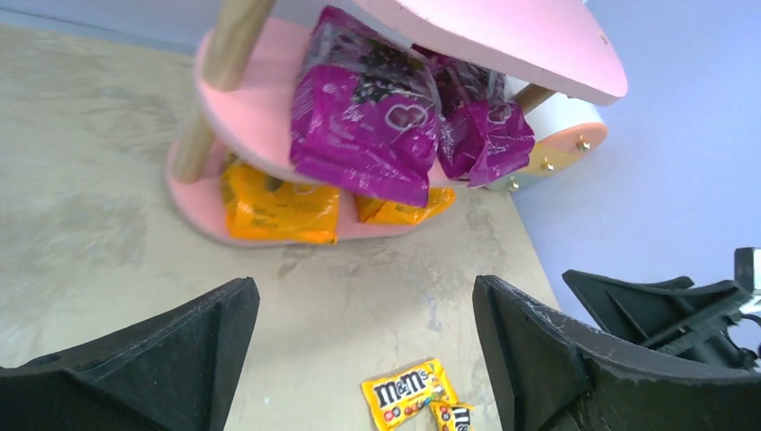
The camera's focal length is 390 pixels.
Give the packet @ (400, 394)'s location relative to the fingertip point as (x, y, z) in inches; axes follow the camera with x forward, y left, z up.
(13.2, -1.0, -7.7)

